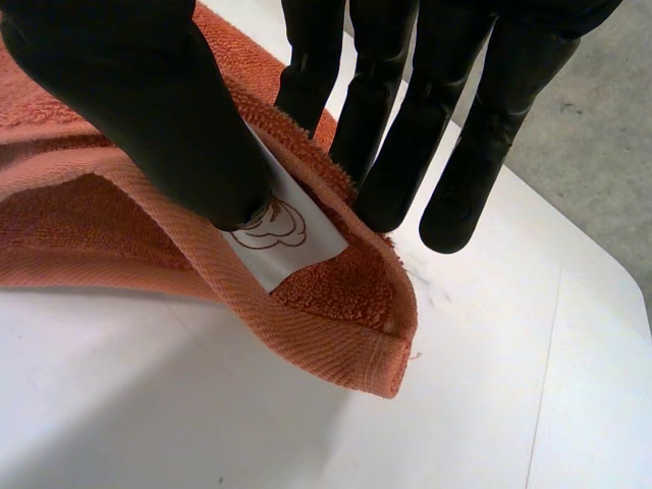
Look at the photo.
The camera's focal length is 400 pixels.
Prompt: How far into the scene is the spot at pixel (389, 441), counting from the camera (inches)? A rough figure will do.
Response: 7

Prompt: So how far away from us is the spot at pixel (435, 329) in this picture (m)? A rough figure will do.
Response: 0.26

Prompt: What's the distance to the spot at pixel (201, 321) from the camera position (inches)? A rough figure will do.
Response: 7

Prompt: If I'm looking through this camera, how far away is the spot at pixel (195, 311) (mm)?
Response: 184

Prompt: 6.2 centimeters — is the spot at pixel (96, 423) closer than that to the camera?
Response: no

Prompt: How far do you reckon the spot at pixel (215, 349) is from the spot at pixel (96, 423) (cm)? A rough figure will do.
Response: 5

